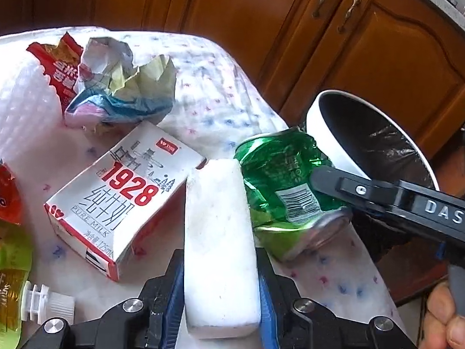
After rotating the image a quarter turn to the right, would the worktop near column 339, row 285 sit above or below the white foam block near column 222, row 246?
below

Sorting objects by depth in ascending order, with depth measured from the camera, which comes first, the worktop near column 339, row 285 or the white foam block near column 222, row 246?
the white foam block

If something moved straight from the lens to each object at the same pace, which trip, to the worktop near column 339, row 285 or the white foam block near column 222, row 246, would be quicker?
the white foam block

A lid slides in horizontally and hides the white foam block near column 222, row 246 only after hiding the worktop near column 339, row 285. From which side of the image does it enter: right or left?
right

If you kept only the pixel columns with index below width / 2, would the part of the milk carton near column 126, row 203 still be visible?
yes

